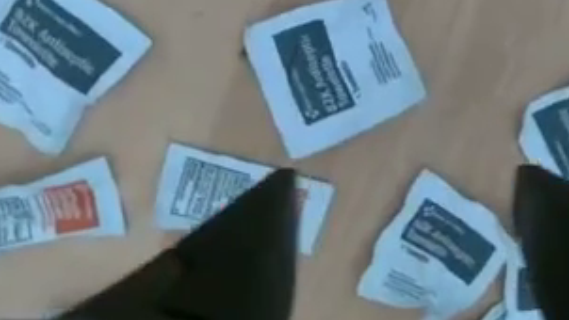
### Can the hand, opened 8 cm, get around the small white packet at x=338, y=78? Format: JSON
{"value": true}

